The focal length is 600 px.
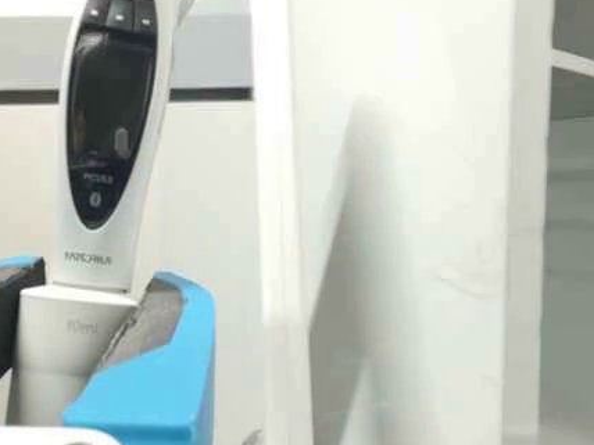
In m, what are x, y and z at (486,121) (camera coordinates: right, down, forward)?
(0.088, -0.047, 0.290)

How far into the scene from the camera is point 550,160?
57.9cm

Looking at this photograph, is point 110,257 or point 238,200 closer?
point 110,257

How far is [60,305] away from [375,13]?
0.276m

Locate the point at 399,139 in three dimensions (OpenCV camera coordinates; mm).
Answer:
(55, -45, 331)

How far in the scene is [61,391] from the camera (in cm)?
12.1

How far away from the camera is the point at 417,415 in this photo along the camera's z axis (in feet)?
1.075

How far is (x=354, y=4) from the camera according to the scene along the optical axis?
14.00 inches

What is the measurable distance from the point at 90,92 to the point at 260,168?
0.170 metres

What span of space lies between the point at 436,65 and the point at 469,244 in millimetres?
92

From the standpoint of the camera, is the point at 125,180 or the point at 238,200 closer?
the point at 125,180

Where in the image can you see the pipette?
(110, 108)

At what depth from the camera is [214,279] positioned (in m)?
0.480

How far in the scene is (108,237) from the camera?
12.5 cm

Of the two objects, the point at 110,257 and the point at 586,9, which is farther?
the point at 586,9

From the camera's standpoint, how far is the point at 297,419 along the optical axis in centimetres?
26.5

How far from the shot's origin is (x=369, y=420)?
355mm

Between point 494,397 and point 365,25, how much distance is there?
21.1 centimetres
